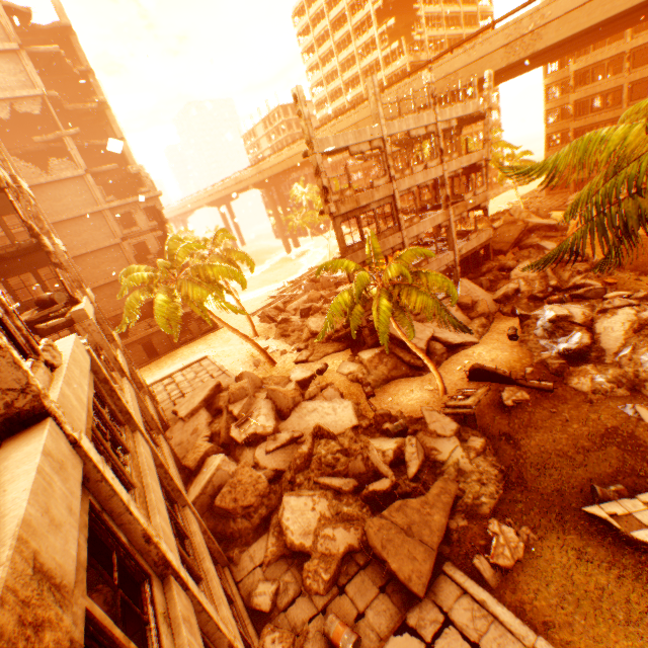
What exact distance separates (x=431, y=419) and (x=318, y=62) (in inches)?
2879

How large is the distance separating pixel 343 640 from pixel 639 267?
3279 cm

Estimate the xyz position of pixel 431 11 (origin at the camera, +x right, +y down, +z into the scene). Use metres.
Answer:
(16.74, -48.50, 50.31)

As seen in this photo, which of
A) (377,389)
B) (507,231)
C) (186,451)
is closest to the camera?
(186,451)

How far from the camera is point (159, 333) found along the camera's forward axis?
115 feet

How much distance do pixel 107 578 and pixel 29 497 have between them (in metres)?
1.72

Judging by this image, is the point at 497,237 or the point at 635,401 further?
the point at 497,237

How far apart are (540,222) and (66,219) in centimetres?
4232

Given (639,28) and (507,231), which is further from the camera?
(639,28)

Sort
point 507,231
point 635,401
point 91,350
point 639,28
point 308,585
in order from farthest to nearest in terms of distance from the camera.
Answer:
1. point 639,28
2. point 507,231
3. point 635,401
4. point 308,585
5. point 91,350

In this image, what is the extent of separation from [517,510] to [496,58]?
35393mm

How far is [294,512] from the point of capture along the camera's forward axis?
11414mm

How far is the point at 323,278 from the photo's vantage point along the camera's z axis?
3666 cm

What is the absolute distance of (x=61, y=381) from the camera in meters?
4.84

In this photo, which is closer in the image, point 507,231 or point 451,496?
point 451,496

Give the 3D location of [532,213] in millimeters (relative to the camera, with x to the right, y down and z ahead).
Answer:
(21553, -11485, 33562)

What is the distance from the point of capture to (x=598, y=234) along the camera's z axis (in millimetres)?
6988

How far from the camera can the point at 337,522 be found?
1116 cm

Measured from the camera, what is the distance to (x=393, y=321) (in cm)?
1557

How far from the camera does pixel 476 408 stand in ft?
50.9

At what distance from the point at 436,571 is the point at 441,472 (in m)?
3.59

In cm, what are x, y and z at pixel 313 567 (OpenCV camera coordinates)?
(-33, 761, 1012)

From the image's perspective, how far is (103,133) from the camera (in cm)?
3722
